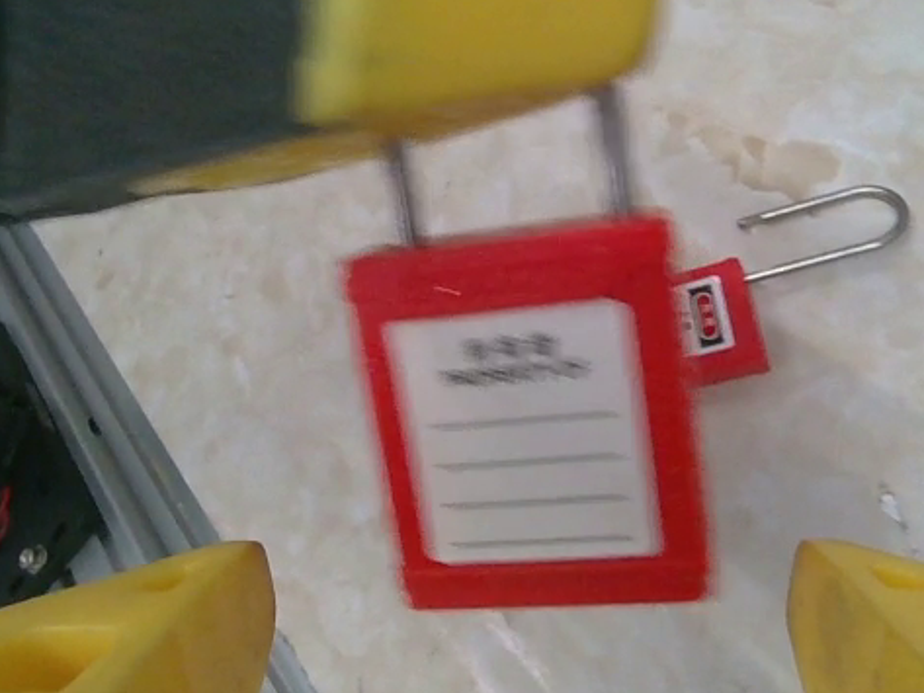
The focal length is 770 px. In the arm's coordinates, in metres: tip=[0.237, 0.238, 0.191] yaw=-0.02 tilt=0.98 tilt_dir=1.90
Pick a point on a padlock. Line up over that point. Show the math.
Padlock: at (534, 410)
Spot straight below the gripper: (531, 581)
Gap right in the picture: about 0.009 m
Gap up in the picture: about 0.015 m
Picture right, in the arm's axes = (cos(yaw), sin(yaw)) = (cos(-0.02), sin(-0.02)) = (1.000, -0.020)
Picture up, in the arm's axes = (-sin(yaw), cos(yaw)) = (0.020, 1.000)
Move = gap right * picture right + gap up * picture up = 0.009 * (1.000, -0.020) + 0.015 * (0.020, 1.000) = (0.009, 0.015) m
Target = tip + move = (0.237, 0.238) + (0.009, 0.015) = (0.246, 0.253) m
Distance to move = sqrt(0.009^2 + 0.015^2) = 0.017 m
Already lined up (within 0.02 m)? 0.017 < 0.02, so yes
